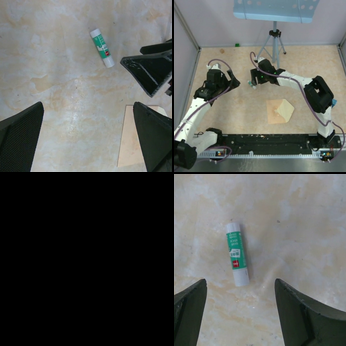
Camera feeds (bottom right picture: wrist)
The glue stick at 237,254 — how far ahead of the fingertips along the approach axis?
about 5 cm
